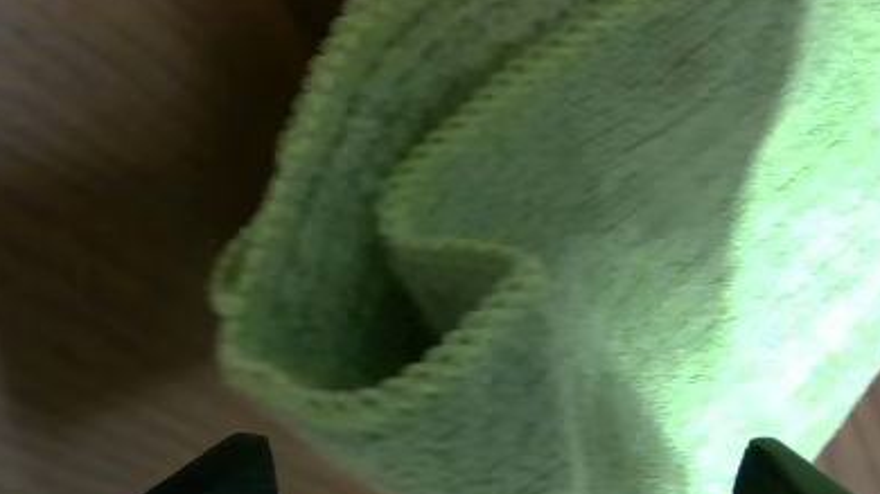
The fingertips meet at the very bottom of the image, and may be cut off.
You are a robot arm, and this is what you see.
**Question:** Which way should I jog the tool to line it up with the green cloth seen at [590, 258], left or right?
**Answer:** Right

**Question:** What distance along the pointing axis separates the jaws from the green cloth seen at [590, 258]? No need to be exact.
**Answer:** Roughly 28 mm

